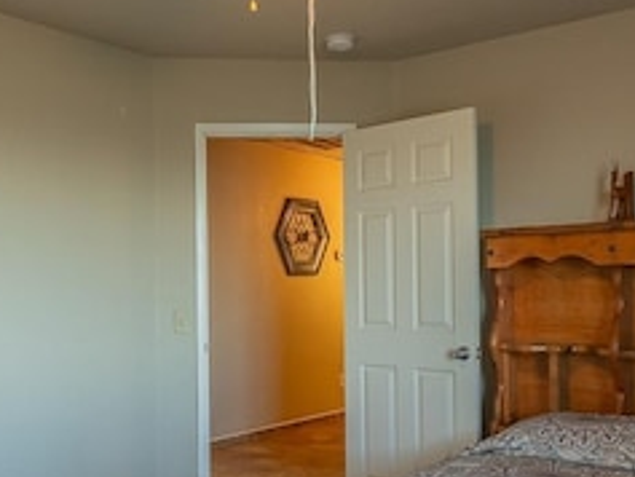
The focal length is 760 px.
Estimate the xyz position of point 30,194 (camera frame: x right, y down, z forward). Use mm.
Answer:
(-1302, -192, 3351)

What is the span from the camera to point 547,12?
3478mm

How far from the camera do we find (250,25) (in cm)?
348

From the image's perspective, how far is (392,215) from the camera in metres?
3.80

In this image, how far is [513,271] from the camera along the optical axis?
11.7 feet

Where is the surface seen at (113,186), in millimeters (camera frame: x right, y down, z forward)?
(-1026, -251, 3735)

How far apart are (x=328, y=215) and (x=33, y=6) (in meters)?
4.29

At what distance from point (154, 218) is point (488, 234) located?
167 centimetres

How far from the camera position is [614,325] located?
325 centimetres

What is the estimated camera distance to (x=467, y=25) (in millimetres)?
3619

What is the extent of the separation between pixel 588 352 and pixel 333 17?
5.97ft

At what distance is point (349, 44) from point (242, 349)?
123 inches

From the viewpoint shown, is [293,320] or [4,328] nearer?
[4,328]

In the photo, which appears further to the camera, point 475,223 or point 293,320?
point 293,320

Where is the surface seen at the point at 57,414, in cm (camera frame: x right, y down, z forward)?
(-121, 82, 338)

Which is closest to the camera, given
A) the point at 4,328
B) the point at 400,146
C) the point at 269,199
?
the point at 4,328

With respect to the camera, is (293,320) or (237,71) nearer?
(237,71)

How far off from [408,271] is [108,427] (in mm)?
1651

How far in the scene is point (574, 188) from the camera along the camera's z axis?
11.7 feet

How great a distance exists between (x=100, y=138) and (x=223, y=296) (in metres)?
2.53

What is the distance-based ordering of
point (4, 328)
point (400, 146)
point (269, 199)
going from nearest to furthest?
1. point (4, 328)
2. point (400, 146)
3. point (269, 199)

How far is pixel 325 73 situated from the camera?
411cm

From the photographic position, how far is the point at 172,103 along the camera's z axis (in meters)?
3.97
